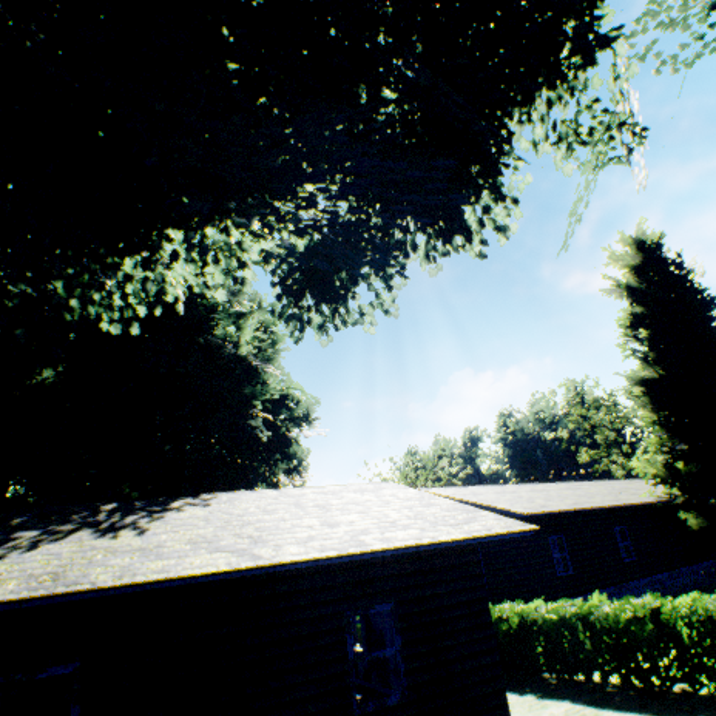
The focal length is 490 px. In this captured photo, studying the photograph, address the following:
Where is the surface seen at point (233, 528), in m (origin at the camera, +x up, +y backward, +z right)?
(-3.35, -9.80, -2.39)

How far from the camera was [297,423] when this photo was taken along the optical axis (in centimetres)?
3114

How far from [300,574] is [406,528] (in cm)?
216

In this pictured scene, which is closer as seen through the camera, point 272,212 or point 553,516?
point 272,212

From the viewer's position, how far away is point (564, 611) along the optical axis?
1175 centimetres

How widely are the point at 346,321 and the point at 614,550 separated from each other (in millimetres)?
19815

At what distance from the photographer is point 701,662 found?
8886mm

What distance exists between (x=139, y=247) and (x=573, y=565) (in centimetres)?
2046

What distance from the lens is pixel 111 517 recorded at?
36.0 ft

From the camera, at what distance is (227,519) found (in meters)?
10.6

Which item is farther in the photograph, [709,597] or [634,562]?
[634,562]

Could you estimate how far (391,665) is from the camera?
526 inches

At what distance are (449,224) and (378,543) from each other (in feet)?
19.9

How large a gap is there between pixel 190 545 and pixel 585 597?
18.3 meters

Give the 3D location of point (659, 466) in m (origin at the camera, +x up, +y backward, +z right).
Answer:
(-5.62, -23.87, 15.47)

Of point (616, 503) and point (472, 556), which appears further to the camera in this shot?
point (616, 503)

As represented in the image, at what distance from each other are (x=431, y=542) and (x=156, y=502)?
296 inches

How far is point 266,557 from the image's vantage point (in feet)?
25.7

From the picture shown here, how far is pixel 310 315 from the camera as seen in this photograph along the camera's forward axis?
1113cm

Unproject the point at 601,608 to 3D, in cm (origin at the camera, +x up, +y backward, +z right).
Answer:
(-587, -1091, 568)

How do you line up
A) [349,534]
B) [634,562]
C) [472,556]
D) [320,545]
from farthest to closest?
[634,562], [472,556], [349,534], [320,545]

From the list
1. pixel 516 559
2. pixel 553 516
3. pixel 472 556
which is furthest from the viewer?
pixel 553 516

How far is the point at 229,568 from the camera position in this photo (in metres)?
7.34
